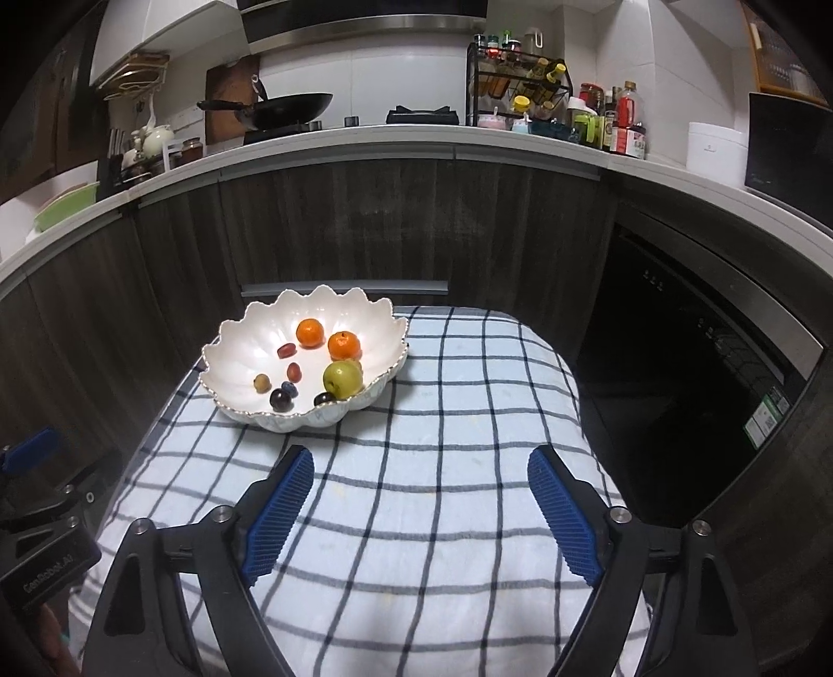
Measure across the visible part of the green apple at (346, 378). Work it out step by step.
True size ≈ 4.8 cm
Opposite edges: (323, 383), (362, 375)
Size in pixels = √((362 − 323)² + (383 − 375)²) = 40 px
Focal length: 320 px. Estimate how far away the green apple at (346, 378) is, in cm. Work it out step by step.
Distance from the camera = focal length × true size / size in pixels = 320 × 4.8 / 40 = 38.4 cm
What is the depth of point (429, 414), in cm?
38.5
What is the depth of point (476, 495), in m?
0.292
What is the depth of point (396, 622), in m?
0.191
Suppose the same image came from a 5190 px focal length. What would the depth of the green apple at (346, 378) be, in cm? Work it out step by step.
Distance from the camera = focal length × true size / size in pixels = 5190 × 4.8 / 40 = 622.8 cm
